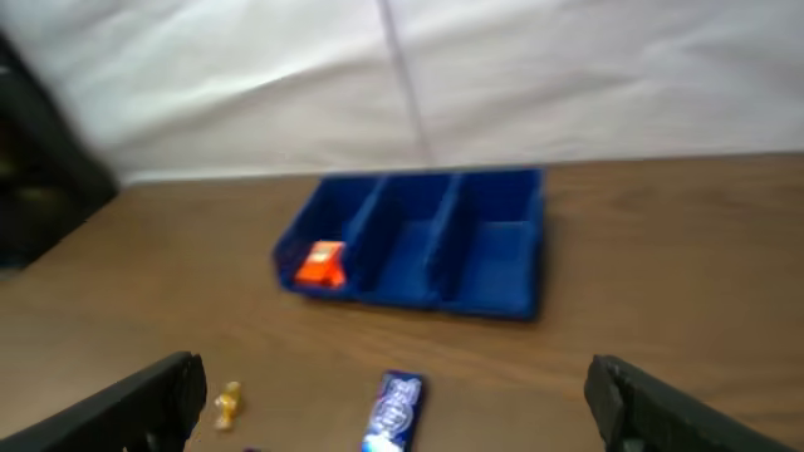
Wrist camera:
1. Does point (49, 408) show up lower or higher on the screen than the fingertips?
lower
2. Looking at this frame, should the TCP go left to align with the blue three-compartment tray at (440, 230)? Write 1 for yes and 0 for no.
0
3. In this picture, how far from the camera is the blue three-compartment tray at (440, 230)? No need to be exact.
432 mm
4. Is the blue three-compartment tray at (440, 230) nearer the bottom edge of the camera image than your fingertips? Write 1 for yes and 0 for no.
0
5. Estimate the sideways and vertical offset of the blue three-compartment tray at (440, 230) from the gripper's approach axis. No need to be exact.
right by 36 mm; down by 131 mm
